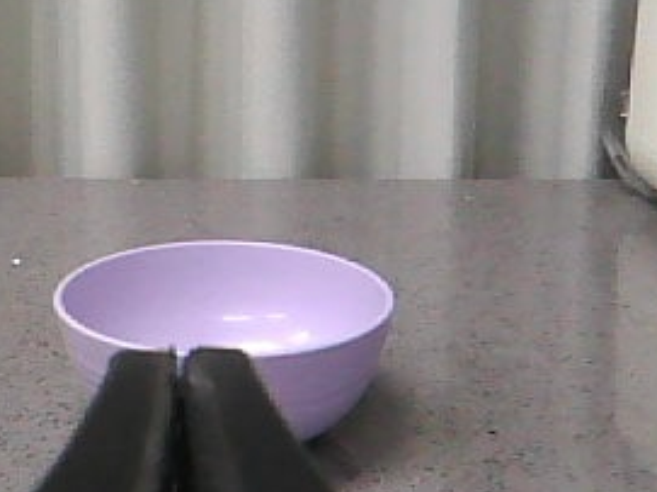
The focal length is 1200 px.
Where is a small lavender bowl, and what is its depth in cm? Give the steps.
Location: (306, 309)
Endpoints: (63, 280), (377, 361)
Size in pixels = sqrt((377 - 63)^2 + (361 - 280)^2) = 324 px
Physical size ≈ 13.2 cm
Distance from the camera = focal length * physical size / size in pixels = 1200 * 13.2 / 324 = 48.9 cm
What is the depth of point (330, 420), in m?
0.446
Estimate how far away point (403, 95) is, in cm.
90.2
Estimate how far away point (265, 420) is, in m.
0.100
